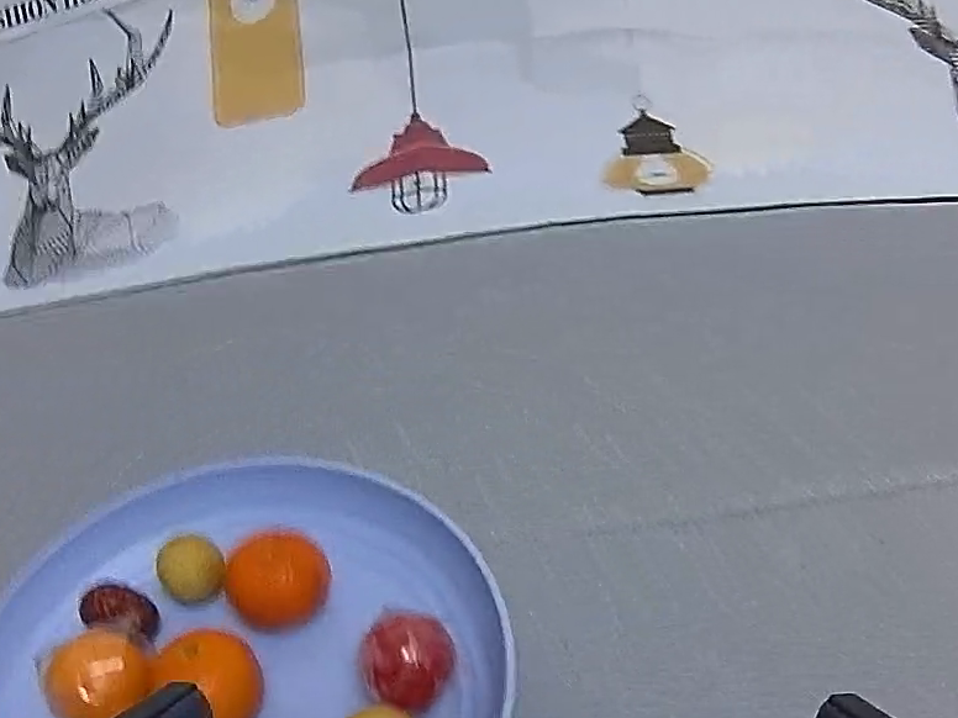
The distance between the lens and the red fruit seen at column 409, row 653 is 28.2 centimetres.
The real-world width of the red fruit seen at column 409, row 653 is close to 2.9 centimetres.
